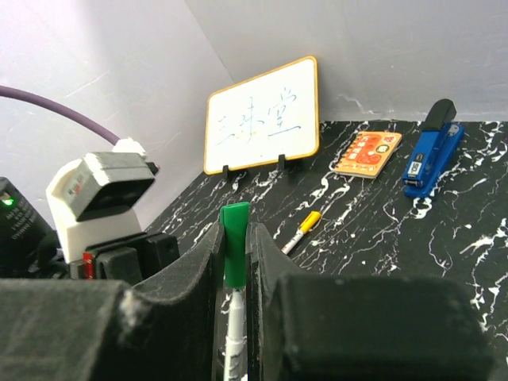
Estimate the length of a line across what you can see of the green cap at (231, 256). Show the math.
Physical size: about 4.0 cm
Edges: (230, 287), (235, 203)
Size in pixels = sqrt((235 - 230)^2 + (287 - 203)^2) = 84 px
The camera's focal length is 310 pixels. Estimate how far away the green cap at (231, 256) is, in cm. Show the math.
Distance from the camera = focal length * physical size / size in pixels = 310 * 4.0 / 84 = 14.8 cm
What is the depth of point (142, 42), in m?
0.717
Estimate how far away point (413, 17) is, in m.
0.449
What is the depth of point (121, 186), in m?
0.184
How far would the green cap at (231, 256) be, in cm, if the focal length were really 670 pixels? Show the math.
Distance from the camera = focal length * physical size / size in pixels = 670 * 4.0 / 84 = 31.9 cm
